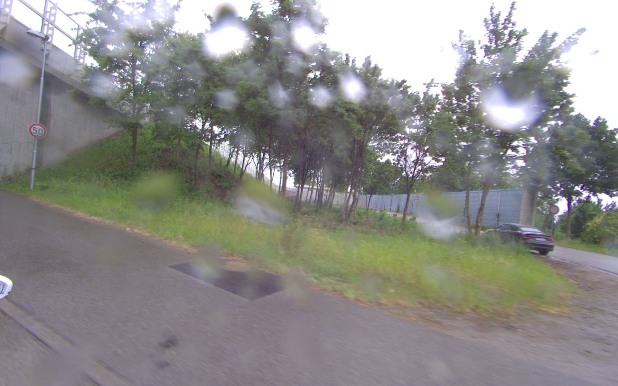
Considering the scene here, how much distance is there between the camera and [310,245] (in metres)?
7.03

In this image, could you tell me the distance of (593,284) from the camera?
9471 millimetres

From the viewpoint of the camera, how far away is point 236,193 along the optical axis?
24.6 meters

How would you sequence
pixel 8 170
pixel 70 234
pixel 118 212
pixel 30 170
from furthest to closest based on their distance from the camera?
pixel 30 170 → pixel 8 170 → pixel 118 212 → pixel 70 234

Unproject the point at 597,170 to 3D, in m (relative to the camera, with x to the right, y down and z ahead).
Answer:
(22.15, -2.33, 24.50)

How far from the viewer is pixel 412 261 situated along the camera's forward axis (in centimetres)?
619

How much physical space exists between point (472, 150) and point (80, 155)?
22.6m

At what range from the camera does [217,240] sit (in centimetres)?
724

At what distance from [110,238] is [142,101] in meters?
12.2

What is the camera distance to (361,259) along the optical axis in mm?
6662

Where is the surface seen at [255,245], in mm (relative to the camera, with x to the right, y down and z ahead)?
(-1291, 993, 7457)

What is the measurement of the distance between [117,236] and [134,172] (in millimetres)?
14377

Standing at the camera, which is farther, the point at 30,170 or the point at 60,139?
the point at 60,139

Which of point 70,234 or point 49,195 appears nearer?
point 70,234

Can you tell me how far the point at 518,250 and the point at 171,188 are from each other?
18135mm

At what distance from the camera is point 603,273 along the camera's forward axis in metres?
11.9

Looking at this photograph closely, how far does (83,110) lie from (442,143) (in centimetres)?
2358

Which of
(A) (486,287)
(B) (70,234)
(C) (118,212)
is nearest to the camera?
(A) (486,287)

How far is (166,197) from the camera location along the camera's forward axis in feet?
49.5

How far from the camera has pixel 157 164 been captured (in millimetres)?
21727

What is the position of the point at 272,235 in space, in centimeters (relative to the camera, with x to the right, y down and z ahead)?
(-93, 82, 785)

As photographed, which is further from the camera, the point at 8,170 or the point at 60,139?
the point at 60,139

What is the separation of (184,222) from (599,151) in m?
29.3
